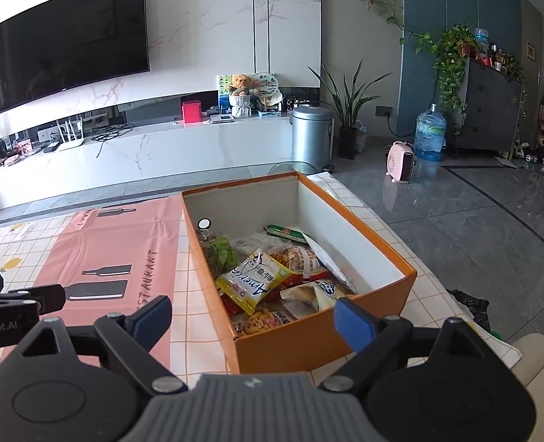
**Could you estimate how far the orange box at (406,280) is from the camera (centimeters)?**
Around 29.4 centimeters

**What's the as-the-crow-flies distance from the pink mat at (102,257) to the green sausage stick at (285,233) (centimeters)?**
Around 34.3 centimeters

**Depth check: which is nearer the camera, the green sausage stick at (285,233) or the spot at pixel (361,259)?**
The spot at pixel (361,259)

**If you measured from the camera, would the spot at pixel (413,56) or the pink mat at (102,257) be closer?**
The pink mat at (102,257)

